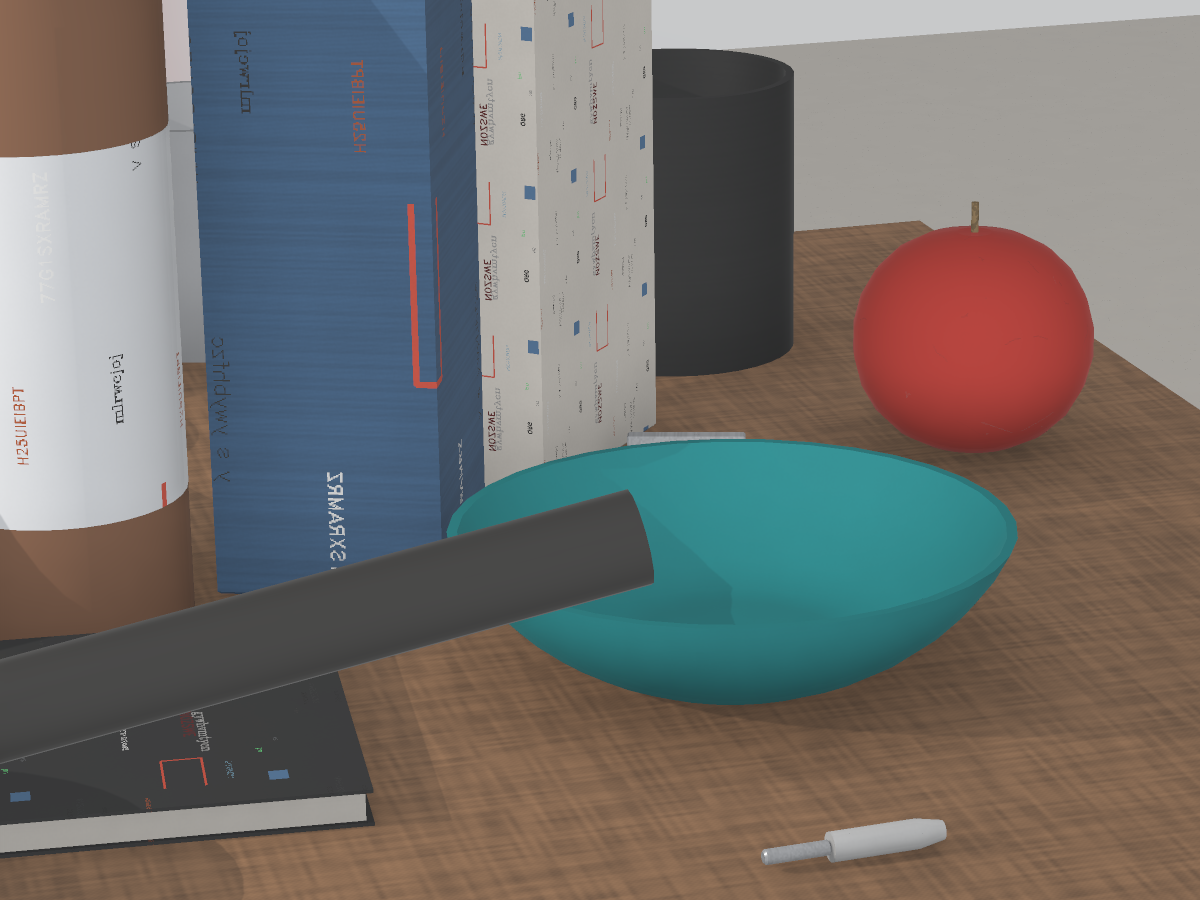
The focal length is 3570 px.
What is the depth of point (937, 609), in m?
0.966
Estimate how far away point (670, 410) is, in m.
1.258
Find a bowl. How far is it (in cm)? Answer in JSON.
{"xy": [764, 564], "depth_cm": 107.8}
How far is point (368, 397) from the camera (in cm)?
106.1
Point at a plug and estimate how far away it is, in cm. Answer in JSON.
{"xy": [863, 842], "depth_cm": 89.5}
